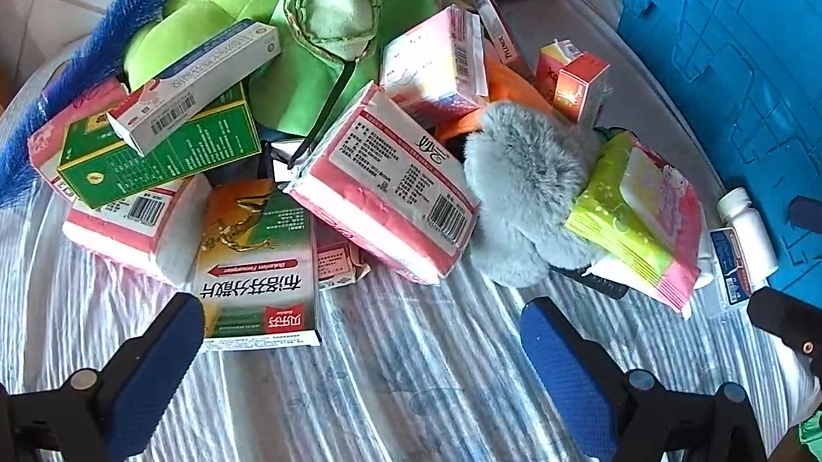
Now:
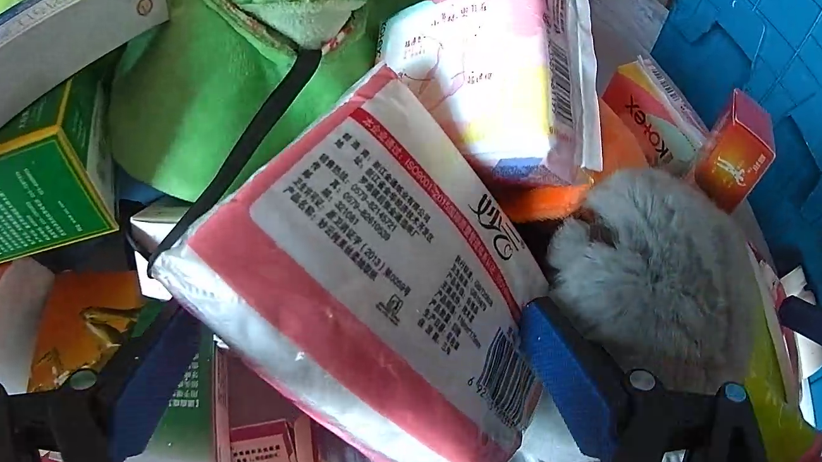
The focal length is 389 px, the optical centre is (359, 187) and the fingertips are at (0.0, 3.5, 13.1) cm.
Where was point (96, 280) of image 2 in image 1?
[239, 186]
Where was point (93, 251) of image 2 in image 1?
[237, 170]
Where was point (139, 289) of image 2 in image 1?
[272, 182]
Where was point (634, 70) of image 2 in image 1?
[552, 49]
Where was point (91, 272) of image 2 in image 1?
[234, 183]
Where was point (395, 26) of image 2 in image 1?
[389, 48]
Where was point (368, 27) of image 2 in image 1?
[378, 47]
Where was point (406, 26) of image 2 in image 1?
[394, 47]
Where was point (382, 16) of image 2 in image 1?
[383, 43]
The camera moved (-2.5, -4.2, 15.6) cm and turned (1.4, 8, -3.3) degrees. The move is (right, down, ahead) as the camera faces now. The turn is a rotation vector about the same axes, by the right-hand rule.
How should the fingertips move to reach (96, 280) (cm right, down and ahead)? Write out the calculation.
Same point in image 1: (239, 186)
Lens distortion: too large to triangulate
Estimated depth ≈ 13.9 cm
Right of the camera ≈ -11.6 cm
Down from the camera ≈ 4.1 cm
Offset = (right, down, depth) - fingertips = (-11.6, 4.1, 13.9) - (0.0, 3.5, 13.1) = (-11.6, 0.6, 0.8) cm
Is that point where the fingertips would close? no
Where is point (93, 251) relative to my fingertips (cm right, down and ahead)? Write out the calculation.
Same point in image 1: (237, 170)
Lens distortion: too large to triangulate
Estimated depth ≈ 14.8 cm
Right of the camera ≈ -12.3 cm
Down from the camera ≈ 3.0 cm
Offset = (right, down, depth) - fingertips = (-12.3, 3.0, 14.8) - (0.0, 3.5, 13.1) = (-12.3, -0.5, 1.7) cm
Is that point where the fingertips would close? no
